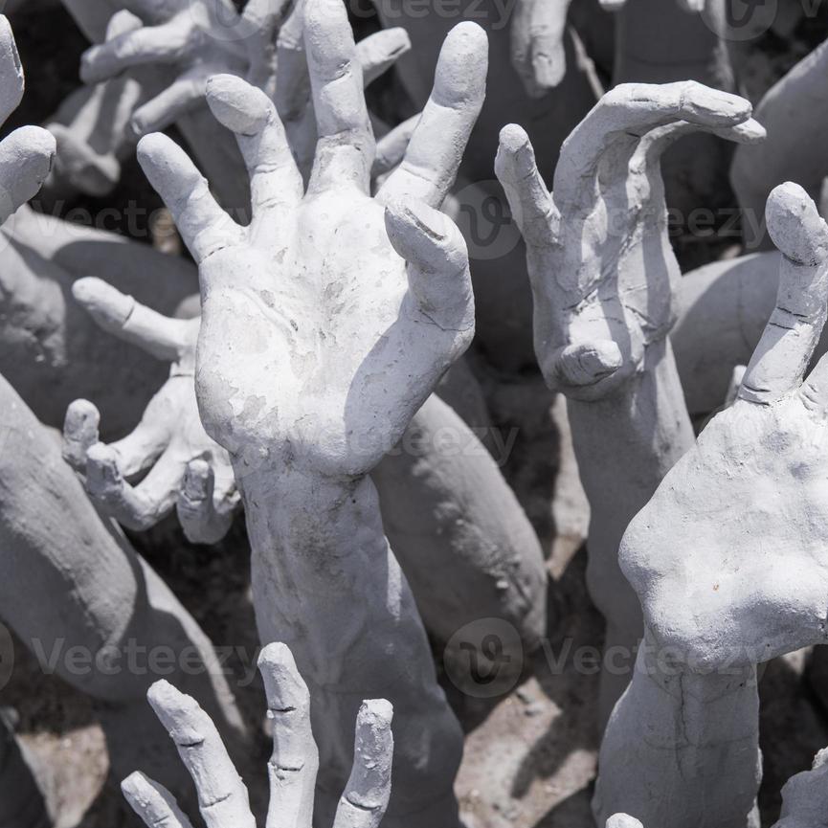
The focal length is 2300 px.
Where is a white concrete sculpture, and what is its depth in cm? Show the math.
Position in the image: (614, 312)
Edges: (608, 711), (619, 87)
Size in pixels = sqrt((619 - 608)^2 + (711 - 87)^2) = 624 px
Real size: about 36.0 cm
Distance = focal length * real size / size in pixels = 2300 * 36.0 / 624 = 132.7 cm
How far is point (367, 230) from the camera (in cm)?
126.0
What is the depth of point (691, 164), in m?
1.754
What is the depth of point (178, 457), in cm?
138.3
